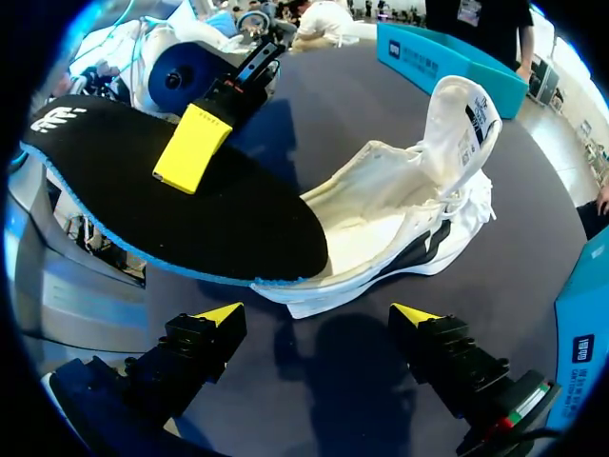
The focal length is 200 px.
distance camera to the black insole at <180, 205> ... 6 cm
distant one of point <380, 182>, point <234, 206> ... point <380, 182>
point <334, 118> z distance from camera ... 32 cm
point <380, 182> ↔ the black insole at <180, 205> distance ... 15 cm
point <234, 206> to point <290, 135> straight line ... 28 cm
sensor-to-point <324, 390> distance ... 16 cm
